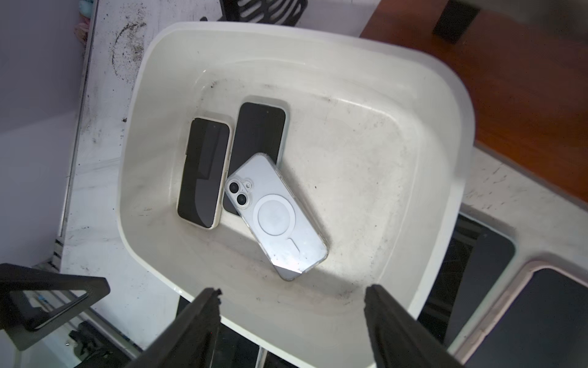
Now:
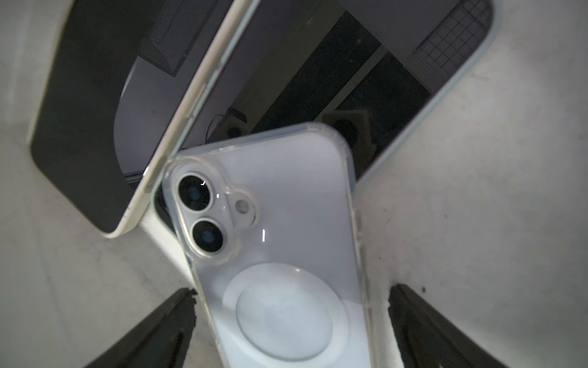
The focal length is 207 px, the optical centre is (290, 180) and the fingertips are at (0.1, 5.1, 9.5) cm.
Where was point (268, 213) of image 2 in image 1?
[256, 183]
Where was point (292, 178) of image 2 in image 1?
[261, 172]
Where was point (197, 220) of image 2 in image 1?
[237, 195]
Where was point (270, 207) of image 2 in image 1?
[256, 181]
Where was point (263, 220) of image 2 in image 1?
[255, 186]
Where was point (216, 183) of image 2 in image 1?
[239, 181]
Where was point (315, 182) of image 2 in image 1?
[267, 170]
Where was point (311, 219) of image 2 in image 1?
[270, 182]
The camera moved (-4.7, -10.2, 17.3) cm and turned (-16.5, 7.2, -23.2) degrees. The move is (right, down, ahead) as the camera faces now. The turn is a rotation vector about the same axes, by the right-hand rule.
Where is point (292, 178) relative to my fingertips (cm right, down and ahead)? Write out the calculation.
Same point in image 1: (261, 172)
Lens distortion: small
With the camera's turn undone = (261, 172) rotated by (16.5, -7.2, 23.2) degrees = (250, 93)
Disparity in y = 93 - 178 = -85 px
Pixels from centre = 93 - 180 = -87 px
Depth = (focal length * move down - pixels from centre * move ahead) / disparity = (207 * (-10.2) - (-87) * 17.3) / (-85) = (-2111.4 - (-1505.1)) / (-85) = -606.3 / (-85) = 7.1 cm
Right of the camera = (x - centre x) * depth / focal length = (292 - 290) * 7.1 / 207 = 0.1 cm
Down from the camera = (y - centre y) * depth / focal length = (178 - 180) * 7.1 / 207 = -0.1 cm
Offset = (right, down, depth) - fingertips = (0.1, -0.1, 7.1) - (0.1, 5.1, 9.5) = (0.0, -5.2, -2.4) cm
Would closing now pinch that exact spot? no
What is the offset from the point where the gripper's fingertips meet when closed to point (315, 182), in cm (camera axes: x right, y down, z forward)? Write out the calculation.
Same point in image 1: (267, 170)
Lens distortion: small
With the camera's turn undone = (267, 170) rotated by (16.5, -7.2, 23.2) degrees = (257, 94)
Disparity in y = 94 - 182 = -88 px
Pixels from centre = 94 - 180 = -86 px
Depth = (focal length * move down - pixels from centre * move ahead) / disparity = (207 * (-10.2) - (-86) * 17.3) / (-88) = (-2111.4 - (-1487.8)) / (-88) = -623.6 / (-88) = 7.1 cm
Right of the camera = (x - centre x) * depth / focal length = (315 - 290) * 7.1 / 207 = 0.9 cm
Down from the camera = (y - centre y) * depth / focal length = (182 - 180) * 7.1 / 207 = 0.1 cm
Offset = (right, down, depth) - fingertips = (0.9, 0.1, 7.1) - (0.1, 5.1, 9.5) = (0.8, -5.0, -2.4) cm
Would closing now pinch that exact spot? no
